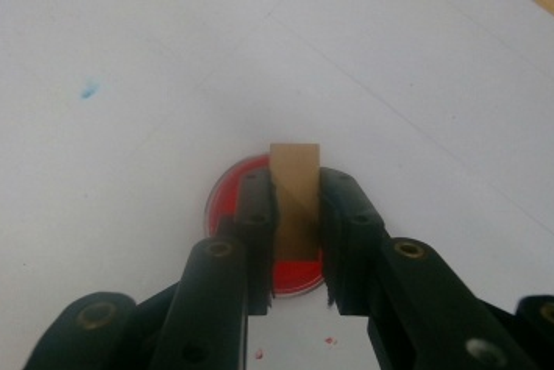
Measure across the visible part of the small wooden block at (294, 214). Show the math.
Physical size: about 3.3 cm
Edge pixels: (294, 144), (294, 259)
Size in pixels = 259 - 144 = 115 px
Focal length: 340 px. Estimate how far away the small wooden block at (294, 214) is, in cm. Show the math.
Depth = focal length * physical size / size in pixels = 340 * 3.3 / 115 = 9.8 cm
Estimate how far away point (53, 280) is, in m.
0.177
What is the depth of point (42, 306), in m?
0.174
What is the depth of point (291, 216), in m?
0.098
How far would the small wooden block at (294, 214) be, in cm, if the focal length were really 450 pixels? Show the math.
Depth = focal length * physical size / size in pixels = 450 * 3.3 / 115 = 12.9 cm
